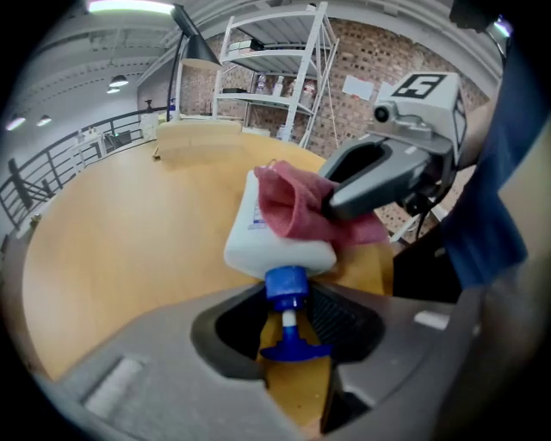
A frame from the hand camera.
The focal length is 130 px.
Estimate the camera's range to pixel [190, 136]. (in centimeters) 25.7 cm.
Please report the distance between the lens and pixel [363, 196]. (in centimeters) 8.3 cm.
Seen from the camera, which is farther off, pixel [213, 169] or pixel [371, 285]? Pixel [213, 169].
Report the depth value at pixel [231, 107]. (in centimeters) 153.8 cm.
What's the distance to pixel [248, 169] from the camera position, in centimeters? 27.4 cm.
